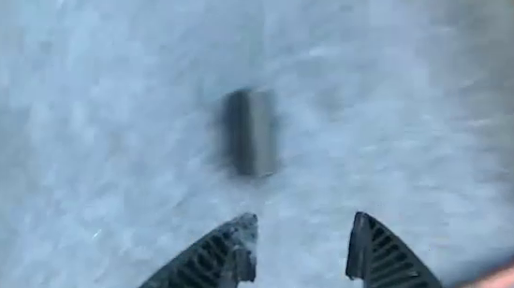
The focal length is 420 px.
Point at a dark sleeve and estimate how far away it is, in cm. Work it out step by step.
Pixel: (252, 131)
Opposite edges: (246, 88), (251, 177)
Span in pixels = √((251 - 246)² + (177 - 88)²) = 89 px
Actual span ≈ 3.5 cm
Distance from the camera = focal length · actual span / span in pixels = 420 · 3.5 / 89 = 16.5 cm
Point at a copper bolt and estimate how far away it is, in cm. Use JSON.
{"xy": [500, 278], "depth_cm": 17.0}
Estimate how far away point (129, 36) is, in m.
0.175
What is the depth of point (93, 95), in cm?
17.4
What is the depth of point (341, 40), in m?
0.177
